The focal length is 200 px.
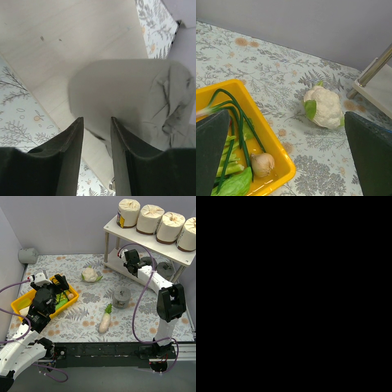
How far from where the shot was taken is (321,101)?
1.509 feet

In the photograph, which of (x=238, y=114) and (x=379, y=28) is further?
(x=379, y=28)

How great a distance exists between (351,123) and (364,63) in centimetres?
63.2

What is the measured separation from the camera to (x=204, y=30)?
590mm

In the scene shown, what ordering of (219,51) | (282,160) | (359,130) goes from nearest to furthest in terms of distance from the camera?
(359,130), (282,160), (219,51)

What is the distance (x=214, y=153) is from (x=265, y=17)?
56.0cm

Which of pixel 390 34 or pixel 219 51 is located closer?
pixel 219 51

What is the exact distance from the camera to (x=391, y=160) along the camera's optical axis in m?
0.085

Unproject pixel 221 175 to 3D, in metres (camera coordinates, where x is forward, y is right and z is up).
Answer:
(0.346, -0.128, -0.135)

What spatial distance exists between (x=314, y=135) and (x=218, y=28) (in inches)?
17.57

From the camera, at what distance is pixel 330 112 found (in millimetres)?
462

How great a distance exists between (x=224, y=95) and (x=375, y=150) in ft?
1.285

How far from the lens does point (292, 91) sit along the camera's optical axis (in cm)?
56.1

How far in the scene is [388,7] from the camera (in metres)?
0.560

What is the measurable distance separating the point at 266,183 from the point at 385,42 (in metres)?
0.559

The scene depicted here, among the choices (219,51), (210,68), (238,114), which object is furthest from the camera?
(219,51)

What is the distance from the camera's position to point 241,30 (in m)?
0.638

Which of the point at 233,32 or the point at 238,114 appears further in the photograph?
the point at 233,32

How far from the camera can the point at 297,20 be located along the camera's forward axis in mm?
605

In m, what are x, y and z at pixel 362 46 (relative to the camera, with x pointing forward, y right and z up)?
(0.663, 0.230, 0.173)

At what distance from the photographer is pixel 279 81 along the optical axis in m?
0.568

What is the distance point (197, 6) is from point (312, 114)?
1.574 feet

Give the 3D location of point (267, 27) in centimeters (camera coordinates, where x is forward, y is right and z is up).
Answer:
(62.5, -8.4, 22.8)
